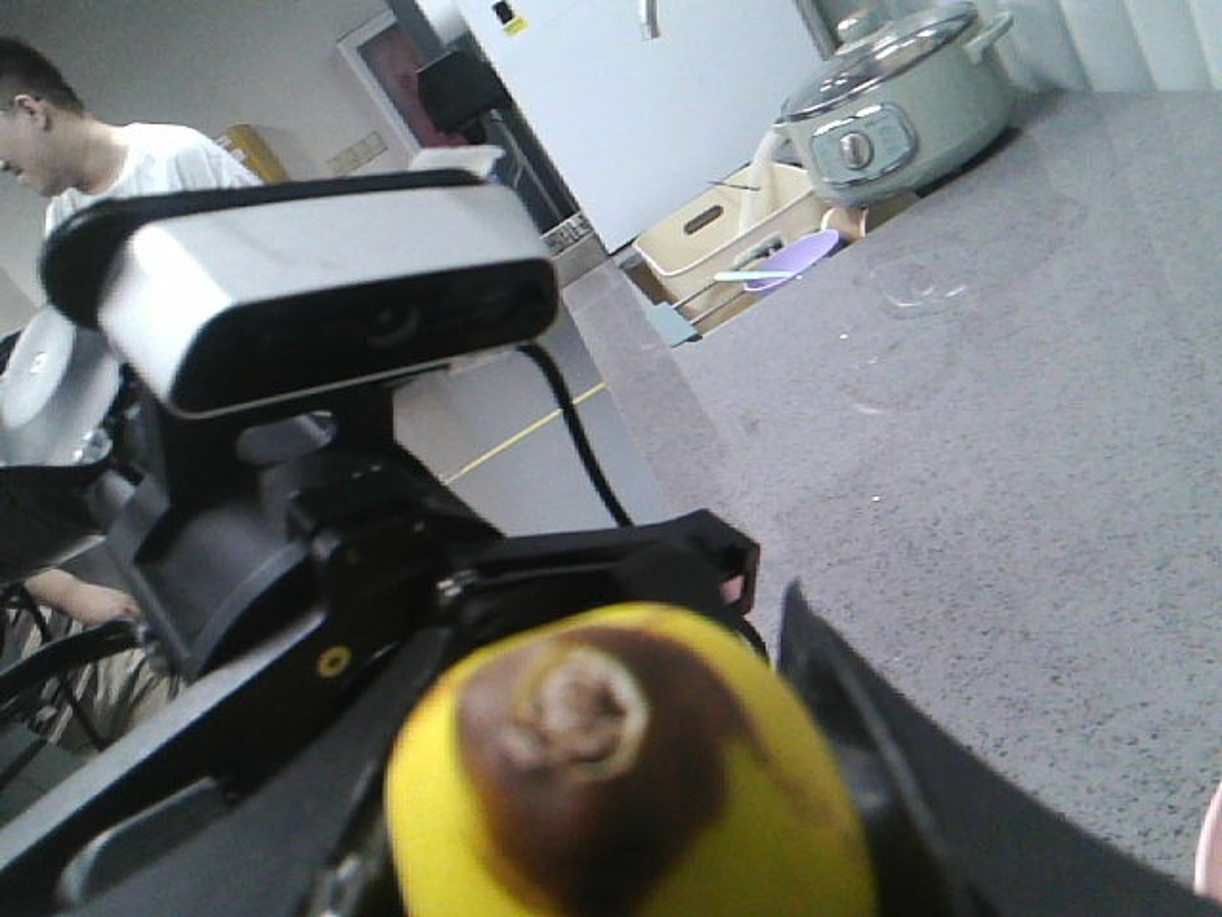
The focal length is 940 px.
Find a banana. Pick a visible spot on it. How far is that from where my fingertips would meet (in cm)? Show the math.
Where the fingertips would meet: pixel (629, 694), depth ≈ 11.7 cm
Banana: pixel (608, 763), depth ≈ 6.9 cm
Forward = object depth − fingertip depth = 6.9 − 11.7 = -4.8 cm
Right of the fingertips ≈ -0.3 cm
Down from the fingertips ≈ -0.8 cm
Straight-line distance = √(forward² + right² + down²) = √((-4.8)² + (-0.3)² + (-0.8)²) = 4.9 cm
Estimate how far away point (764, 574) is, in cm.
62.5
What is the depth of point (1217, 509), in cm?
46.7
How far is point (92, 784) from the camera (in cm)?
14.2
